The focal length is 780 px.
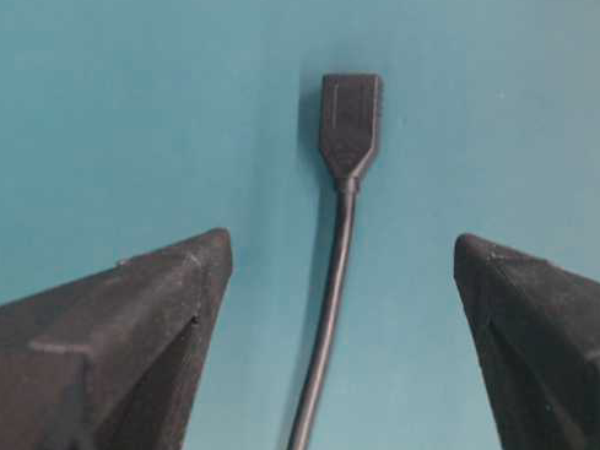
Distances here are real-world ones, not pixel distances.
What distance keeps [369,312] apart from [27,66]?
132mm

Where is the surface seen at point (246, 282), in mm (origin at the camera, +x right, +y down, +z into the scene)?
(-16, 18, 239)

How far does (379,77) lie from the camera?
232mm

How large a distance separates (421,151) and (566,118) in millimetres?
45

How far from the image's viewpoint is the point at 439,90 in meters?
0.24

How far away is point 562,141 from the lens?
23.5 centimetres

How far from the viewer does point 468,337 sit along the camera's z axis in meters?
0.23

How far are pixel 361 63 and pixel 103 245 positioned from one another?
9.8 centimetres

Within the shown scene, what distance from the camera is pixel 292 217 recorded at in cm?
23.9

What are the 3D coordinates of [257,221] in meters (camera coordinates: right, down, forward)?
(-0.013, -0.001, 0.240)

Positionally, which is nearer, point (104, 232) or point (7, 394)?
point (7, 394)

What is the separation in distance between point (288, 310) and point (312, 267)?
0.58 inches

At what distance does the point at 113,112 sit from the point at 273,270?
0.07 m

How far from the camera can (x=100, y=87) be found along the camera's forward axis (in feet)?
0.80

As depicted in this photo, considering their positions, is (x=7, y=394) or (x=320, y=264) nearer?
(x=7, y=394)

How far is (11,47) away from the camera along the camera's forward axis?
24.8cm

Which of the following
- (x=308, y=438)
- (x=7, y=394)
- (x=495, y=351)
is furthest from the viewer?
(x=308, y=438)

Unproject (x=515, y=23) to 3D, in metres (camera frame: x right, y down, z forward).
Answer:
(0.066, -0.062, 0.237)

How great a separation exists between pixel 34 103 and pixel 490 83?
0.14m

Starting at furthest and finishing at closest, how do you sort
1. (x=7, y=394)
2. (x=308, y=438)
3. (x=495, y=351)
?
(x=308, y=438) → (x=495, y=351) → (x=7, y=394)

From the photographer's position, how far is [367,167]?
9.02 inches

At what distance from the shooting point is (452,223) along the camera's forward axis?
0.24m
